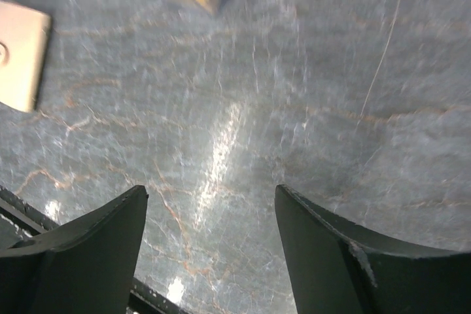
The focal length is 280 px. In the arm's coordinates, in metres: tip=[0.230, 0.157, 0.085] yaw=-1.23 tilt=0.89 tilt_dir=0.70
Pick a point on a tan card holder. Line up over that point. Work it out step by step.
Tan card holder: pixel (15, 42)
Going straight down, the gripper lands at: (252, 173)
Gap right in the picture ≈ -0.252 m
Gap up in the picture ≈ 0.129 m
Picture right, in the arm's axes = (cos(yaw), sin(yaw)) = (cos(-1.23), sin(-1.23)) = (0.334, -0.942)
Picture up, in the arm's axes = (-sin(yaw), cos(yaw)) = (0.942, 0.334)
Move = gap right × picture right + gap up × picture up = -0.252 × (0.334, -0.942) + 0.129 × (0.942, 0.334) = (0.037, 0.280) m
New position = tip + move = (0.230, 0.157) + (0.037, 0.280) = (0.267, 0.437) m
Distance to move = √(0.037² + 0.280²) = 0.282 m
Already lined up (within 0.02 m)? 0.282 ≥ 0.02, so no
